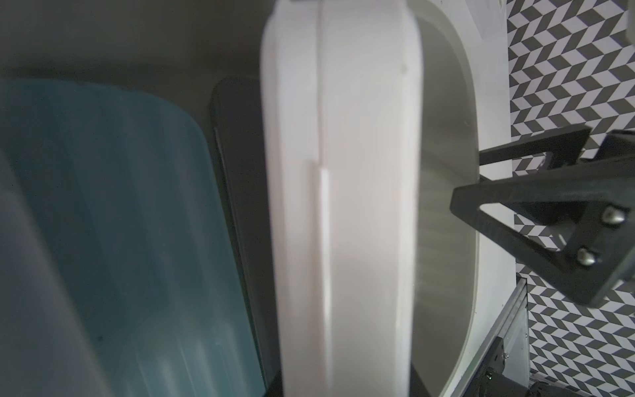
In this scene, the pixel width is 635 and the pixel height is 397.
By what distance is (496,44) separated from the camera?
418mm

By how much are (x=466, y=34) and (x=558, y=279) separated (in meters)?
0.373

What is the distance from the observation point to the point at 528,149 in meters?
0.161

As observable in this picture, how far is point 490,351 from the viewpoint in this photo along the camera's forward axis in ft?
1.376

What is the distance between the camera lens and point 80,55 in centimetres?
9.8

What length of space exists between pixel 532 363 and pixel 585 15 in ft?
2.525

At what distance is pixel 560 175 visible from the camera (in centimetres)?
10.6

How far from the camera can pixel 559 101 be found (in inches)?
17.44

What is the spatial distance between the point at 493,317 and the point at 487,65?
45.9 cm

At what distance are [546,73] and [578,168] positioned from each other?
52.2 cm

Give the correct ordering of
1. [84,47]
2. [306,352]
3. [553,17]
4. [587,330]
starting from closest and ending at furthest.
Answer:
[306,352] → [84,47] → [553,17] → [587,330]

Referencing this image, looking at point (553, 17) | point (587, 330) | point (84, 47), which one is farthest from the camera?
point (587, 330)

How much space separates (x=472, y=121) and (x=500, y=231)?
0.076 meters

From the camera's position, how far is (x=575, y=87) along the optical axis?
0.421 meters

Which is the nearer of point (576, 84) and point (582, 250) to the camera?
point (582, 250)

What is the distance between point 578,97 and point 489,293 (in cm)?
39.1

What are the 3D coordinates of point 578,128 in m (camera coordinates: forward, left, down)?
(0.146, -0.167, -0.047)

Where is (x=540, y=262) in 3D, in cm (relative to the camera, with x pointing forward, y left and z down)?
(11.7, -11.4, 2.9)

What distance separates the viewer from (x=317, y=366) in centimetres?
5.8

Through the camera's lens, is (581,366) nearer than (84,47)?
No

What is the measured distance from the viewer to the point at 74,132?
0.272 ft

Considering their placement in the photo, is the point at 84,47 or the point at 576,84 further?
the point at 576,84

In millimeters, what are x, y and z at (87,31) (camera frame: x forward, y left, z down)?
(99, 106, -72)
